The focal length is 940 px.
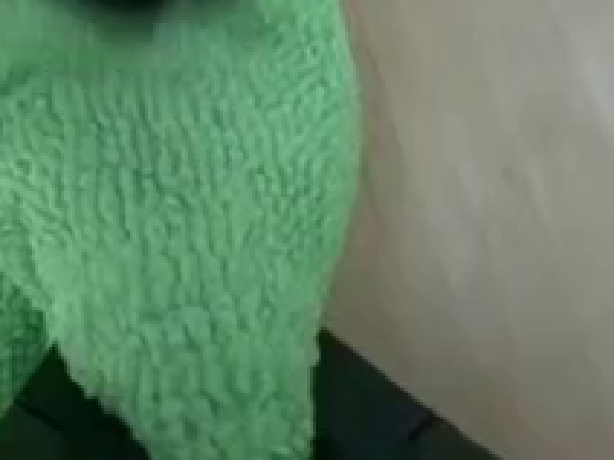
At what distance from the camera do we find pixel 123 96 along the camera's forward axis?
88 millimetres

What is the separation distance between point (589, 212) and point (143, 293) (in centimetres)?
4.3

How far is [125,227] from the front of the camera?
8.5cm

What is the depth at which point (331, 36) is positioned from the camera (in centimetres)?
9.7

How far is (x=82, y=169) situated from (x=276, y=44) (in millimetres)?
23

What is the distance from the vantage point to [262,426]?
0.265 ft

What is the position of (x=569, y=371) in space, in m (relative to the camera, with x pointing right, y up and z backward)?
(0.024, -0.013, -0.095)

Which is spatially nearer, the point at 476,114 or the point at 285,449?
the point at 285,449

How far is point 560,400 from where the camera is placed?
95 mm

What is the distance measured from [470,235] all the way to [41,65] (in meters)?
0.04

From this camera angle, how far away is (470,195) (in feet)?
0.32

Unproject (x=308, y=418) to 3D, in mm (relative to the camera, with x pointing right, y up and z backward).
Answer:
(0, -15, -76)

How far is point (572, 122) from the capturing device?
0.10 metres

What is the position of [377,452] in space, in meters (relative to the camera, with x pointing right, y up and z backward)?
(0.005, -0.016, -0.071)

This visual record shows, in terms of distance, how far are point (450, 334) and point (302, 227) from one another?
19 mm

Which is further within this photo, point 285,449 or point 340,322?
point 340,322

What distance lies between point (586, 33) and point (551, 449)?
0.130 ft

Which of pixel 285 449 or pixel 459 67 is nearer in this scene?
pixel 285 449

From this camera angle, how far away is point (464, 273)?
0.319 feet

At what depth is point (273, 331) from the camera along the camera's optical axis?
8.4cm
